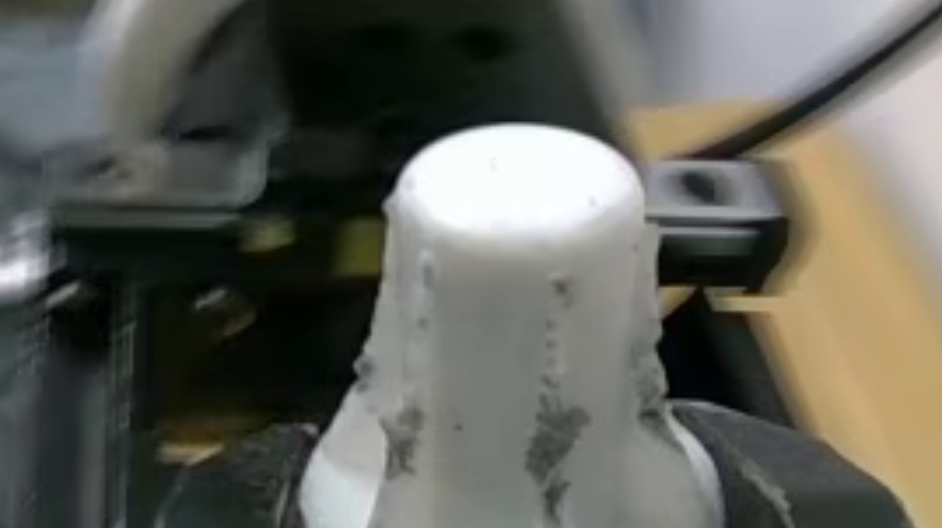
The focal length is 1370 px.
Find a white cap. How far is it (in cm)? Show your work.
Location: (506, 494)
Opposite edges: (302, 496), (716, 496)
Size in pixels = 716 - 302 = 414 px
Physical size ~ 2.5 cm
Distance = focal length * physical size / size in pixels = 1370 * 2.5 / 414 = 8.3 cm
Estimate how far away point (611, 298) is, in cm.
7.4
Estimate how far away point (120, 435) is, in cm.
13.0
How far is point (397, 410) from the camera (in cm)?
7.9
